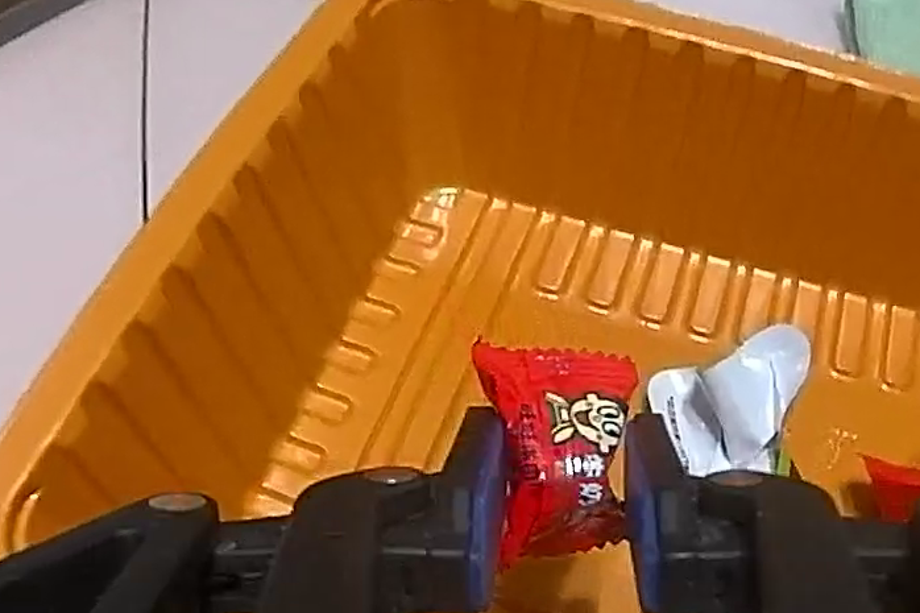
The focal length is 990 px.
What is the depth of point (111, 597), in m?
0.073
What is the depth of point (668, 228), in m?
0.298
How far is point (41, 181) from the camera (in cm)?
29.8
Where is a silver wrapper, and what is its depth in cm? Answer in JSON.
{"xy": [732, 400], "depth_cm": 22.9}
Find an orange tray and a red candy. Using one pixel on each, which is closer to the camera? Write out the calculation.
Orange tray: pixel (278, 149), depth: about 23.3 cm
Red candy: pixel (559, 459), depth: about 14.9 cm
Comparison: 14.9 < 23.3
Closer: red candy
